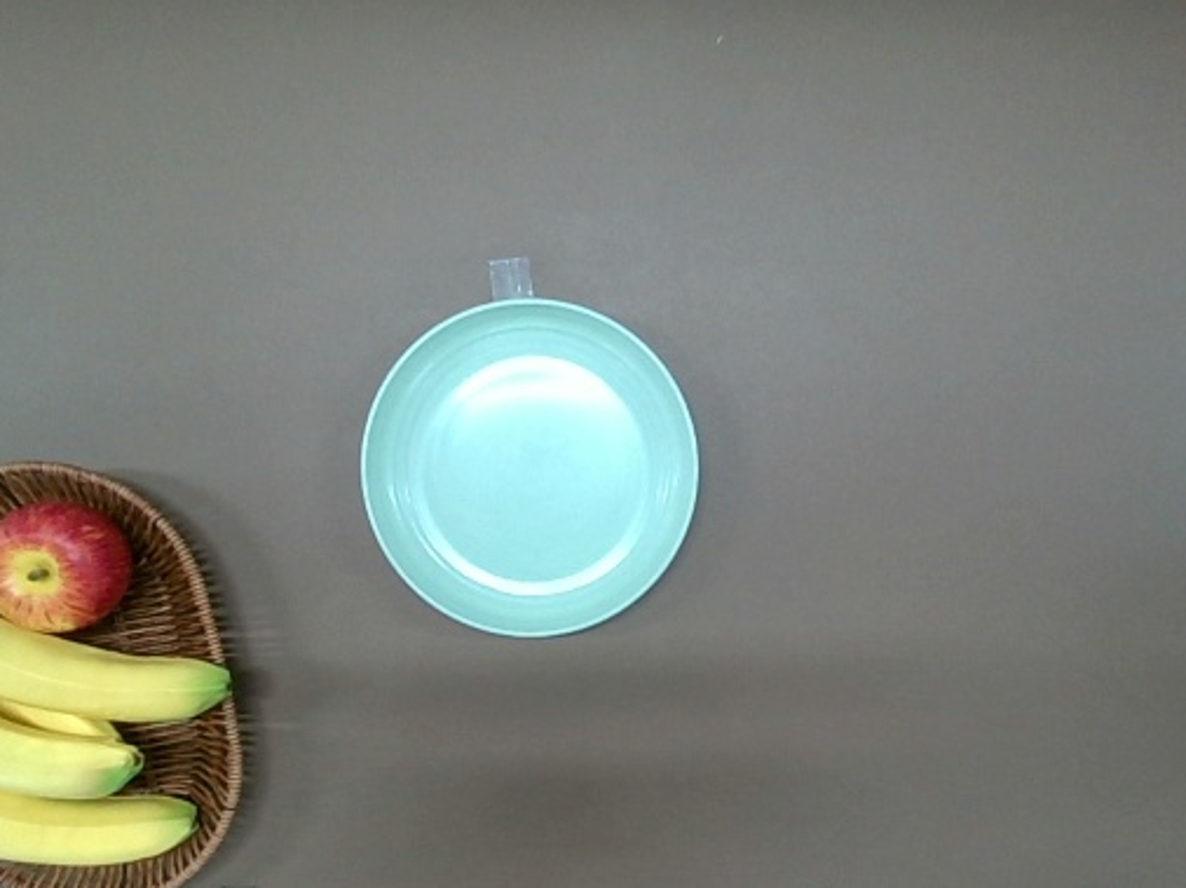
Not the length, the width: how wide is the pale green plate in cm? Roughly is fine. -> 20 cm
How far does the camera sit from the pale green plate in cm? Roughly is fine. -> 55 cm
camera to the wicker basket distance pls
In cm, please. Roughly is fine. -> 57 cm
